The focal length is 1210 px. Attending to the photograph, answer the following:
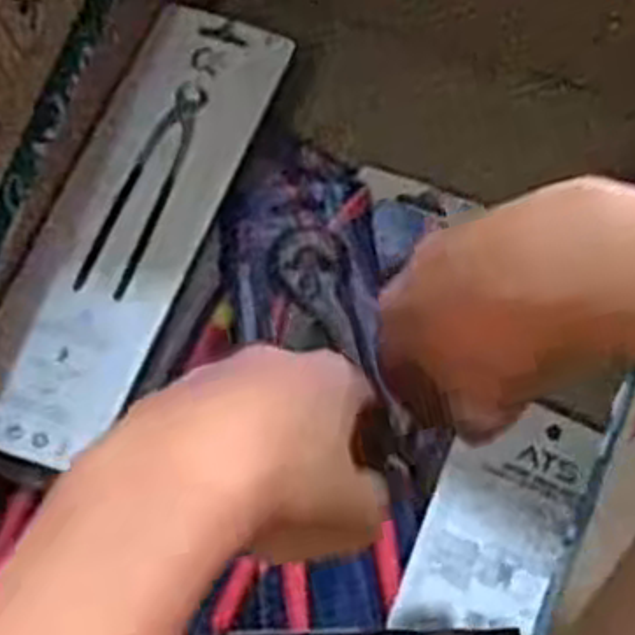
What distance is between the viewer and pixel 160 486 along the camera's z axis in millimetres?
336

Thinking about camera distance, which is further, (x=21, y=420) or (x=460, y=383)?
(x=21, y=420)

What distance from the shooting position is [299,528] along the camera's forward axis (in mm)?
375

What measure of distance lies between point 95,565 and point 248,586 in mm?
305

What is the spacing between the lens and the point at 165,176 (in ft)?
2.168

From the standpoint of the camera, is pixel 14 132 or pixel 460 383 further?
pixel 14 132

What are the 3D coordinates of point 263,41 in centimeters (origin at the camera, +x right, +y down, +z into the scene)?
(-2.9, -15.5, 69.1)

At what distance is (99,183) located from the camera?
65.9cm

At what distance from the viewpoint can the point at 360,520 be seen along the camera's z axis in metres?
0.398

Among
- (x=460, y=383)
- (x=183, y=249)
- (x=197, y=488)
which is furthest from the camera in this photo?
(x=183, y=249)

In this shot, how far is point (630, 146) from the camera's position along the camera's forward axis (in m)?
0.678

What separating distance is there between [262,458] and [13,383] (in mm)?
267

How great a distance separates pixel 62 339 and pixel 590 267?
0.344m

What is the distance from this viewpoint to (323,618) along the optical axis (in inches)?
23.66

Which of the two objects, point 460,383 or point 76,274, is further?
point 76,274

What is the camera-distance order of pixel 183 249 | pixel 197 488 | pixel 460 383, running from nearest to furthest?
pixel 197 488 → pixel 460 383 → pixel 183 249

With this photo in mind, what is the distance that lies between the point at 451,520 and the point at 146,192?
0.236 m

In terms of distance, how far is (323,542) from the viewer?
382mm

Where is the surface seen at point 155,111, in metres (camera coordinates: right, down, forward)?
(-0.088, -0.112, 0.677)

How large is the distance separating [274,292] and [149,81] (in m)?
0.139

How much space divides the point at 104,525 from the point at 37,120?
298 millimetres

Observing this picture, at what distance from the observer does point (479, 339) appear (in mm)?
389

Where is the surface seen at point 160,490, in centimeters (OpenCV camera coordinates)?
(-4.2, 4.7, 33.4)
